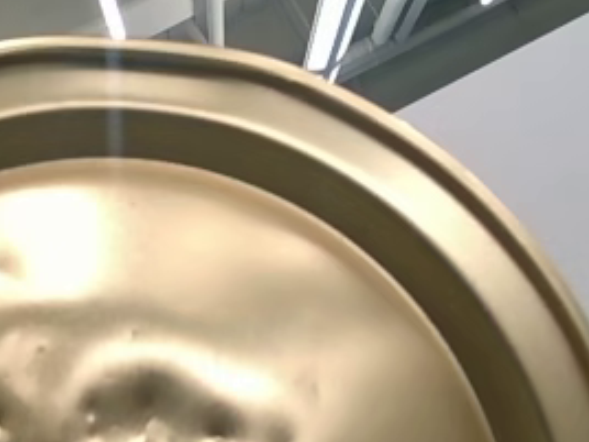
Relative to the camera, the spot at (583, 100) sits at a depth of 68 centimeters.
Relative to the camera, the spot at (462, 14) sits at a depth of 500 centimeters.
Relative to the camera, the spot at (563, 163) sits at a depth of 66 centimeters.
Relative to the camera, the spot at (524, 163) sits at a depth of 67 centimeters.
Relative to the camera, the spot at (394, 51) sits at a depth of 500 centimeters.
